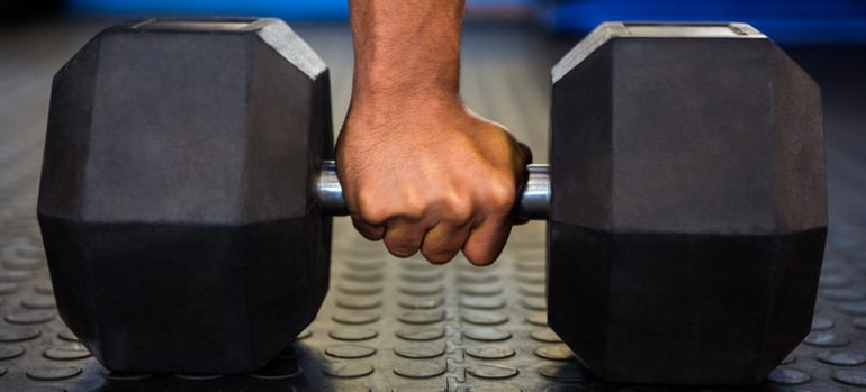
point-to-point distance the hexagonal dumbbell head at [683, 202]–the dumbbell at [263, 188]: 21.6 cm.
depth to the dumbbell at [263, 188]: 87.6 cm.
the metal shaft at [523, 208] camera depth: 90.2 cm.
distance the circular floor stud at [53, 373] to the metal shaft at [523, 208]: 27.3 cm.
